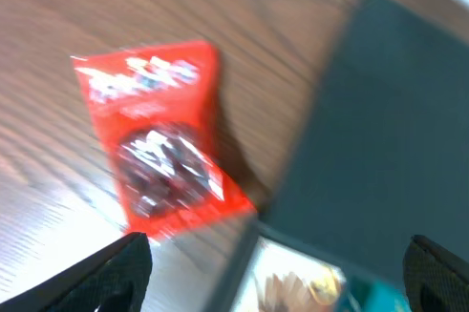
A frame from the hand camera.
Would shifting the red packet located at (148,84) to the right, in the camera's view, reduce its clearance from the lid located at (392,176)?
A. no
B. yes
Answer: B
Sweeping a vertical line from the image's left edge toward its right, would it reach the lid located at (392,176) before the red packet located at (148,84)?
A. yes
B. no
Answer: B
